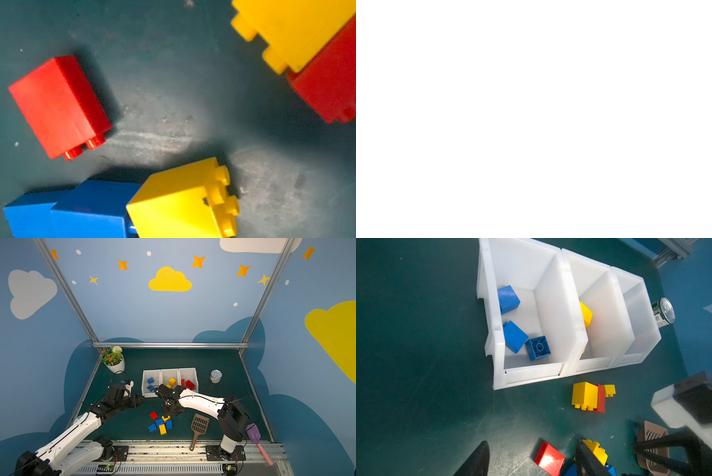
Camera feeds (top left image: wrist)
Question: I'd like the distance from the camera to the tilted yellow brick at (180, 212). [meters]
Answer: Around 0.126m

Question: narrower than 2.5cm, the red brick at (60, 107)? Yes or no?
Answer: No

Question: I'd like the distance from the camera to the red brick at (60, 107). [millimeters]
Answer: Around 139mm

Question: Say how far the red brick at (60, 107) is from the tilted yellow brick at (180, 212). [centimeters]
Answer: Around 7.5cm

